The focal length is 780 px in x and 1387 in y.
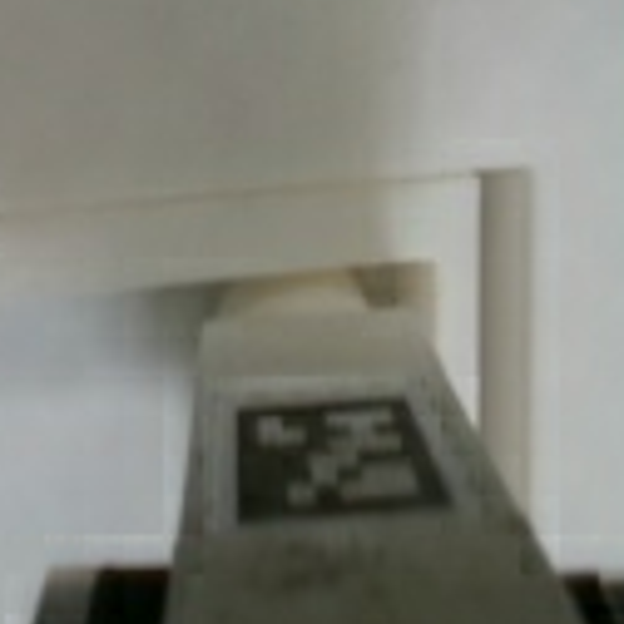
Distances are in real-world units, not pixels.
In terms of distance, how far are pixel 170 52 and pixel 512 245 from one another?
5.2 centimetres

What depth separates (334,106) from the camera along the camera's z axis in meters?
0.11

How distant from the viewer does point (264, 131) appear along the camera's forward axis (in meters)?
0.11

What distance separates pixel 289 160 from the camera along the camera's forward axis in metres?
0.11

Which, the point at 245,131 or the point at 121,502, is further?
the point at 121,502

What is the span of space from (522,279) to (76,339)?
7.3cm

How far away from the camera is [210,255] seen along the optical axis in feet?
0.36

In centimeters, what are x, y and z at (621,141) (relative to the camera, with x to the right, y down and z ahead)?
(4.6, -1.4, 11.7)

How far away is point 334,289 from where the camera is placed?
11.6 cm

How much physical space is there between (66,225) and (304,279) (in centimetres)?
3.4

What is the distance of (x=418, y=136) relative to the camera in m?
0.11

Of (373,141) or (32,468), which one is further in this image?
(32,468)

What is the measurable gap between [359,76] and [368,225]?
12 mm

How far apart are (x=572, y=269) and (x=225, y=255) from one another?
0.170 ft

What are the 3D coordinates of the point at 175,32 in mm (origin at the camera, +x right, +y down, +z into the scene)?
(-18, -21, 104)

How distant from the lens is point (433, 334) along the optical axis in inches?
4.57

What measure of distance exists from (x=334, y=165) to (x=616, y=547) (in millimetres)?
56

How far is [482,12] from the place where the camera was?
0.11 m

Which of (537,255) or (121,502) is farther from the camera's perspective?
(121,502)

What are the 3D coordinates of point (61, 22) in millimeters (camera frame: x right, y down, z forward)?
(-33, -22, 102)

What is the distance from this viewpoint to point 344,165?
0.11 metres
